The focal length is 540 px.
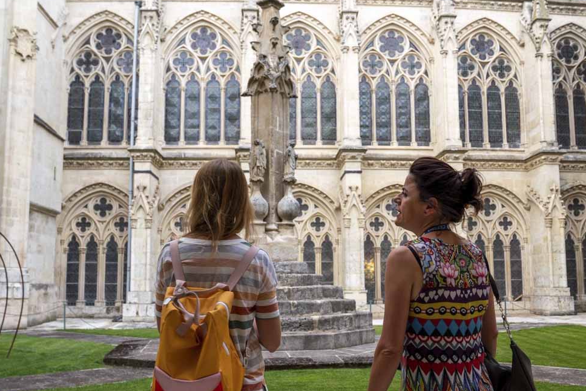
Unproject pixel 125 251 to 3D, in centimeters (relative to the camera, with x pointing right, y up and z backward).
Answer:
(-665, -223, -2171)

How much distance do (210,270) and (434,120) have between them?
21839 millimetres

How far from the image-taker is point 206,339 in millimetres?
2060

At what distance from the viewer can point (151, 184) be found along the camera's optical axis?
2040cm

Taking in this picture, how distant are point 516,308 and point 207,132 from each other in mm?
14591

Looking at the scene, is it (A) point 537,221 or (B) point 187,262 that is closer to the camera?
(B) point 187,262

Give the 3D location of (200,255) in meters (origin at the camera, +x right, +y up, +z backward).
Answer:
(-0.40, -0.26, -2.38)

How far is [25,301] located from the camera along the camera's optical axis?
54.4 feet

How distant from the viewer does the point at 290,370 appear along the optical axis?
25.5ft

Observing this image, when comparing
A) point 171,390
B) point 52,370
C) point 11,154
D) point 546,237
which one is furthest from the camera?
point 546,237

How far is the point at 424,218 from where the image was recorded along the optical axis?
2.47m

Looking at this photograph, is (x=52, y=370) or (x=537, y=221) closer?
(x=52, y=370)

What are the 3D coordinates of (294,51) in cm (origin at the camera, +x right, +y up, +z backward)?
(7, 608, -2322)

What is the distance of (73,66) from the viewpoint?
75.3ft

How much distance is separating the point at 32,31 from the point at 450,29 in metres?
15.4

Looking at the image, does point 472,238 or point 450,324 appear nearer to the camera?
point 450,324

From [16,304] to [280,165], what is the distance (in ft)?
34.1

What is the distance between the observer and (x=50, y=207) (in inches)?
788

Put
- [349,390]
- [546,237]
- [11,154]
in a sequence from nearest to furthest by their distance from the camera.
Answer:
[349,390] < [11,154] < [546,237]

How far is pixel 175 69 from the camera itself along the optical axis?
23.0 meters

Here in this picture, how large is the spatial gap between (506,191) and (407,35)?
7924 millimetres

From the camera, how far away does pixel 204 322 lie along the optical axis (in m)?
2.08

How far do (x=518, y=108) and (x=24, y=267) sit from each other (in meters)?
20.2
